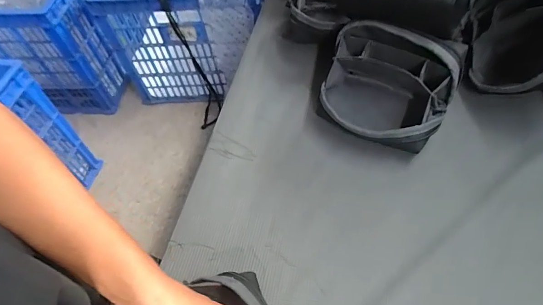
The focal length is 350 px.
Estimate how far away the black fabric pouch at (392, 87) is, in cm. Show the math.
Edges: (330, 67), (451, 101)
Real size ≈ 16.6 cm
Size in the image = √((451 − 330)² + (101 − 67)²) = 126 px
Depth = focal length × real size / size in the image = 350 × 16.6 / 126 = 46.1 cm
